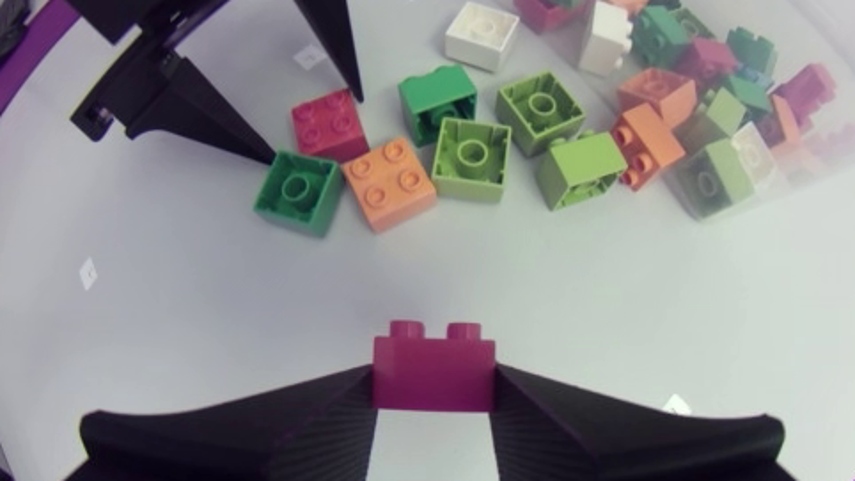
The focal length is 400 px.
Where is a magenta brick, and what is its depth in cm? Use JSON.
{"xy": [439, 354], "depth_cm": 9.6}
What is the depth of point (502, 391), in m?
0.087
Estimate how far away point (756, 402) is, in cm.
16.1
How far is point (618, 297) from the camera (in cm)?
17.7
